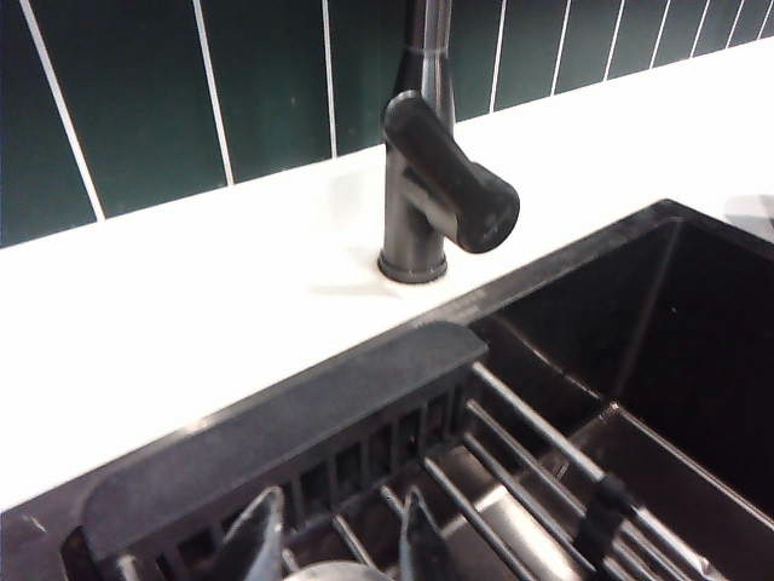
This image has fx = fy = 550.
Prompt: Approach-axis distance from fingertips to the dark slatted rack near 289,424, please. Measure in m. Just the number.
Response: 0.136

Prompt: Distance of the faucet near 423,205 from the gripper fingertips? Measure in m. Just the number.
Response: 0.235

Prompt: Looking at the image, how far left or right of the fingertips is the dark slatted rack near 289,424? Measure in m. Just the number. Use signs: + is right.
Response: -0.044

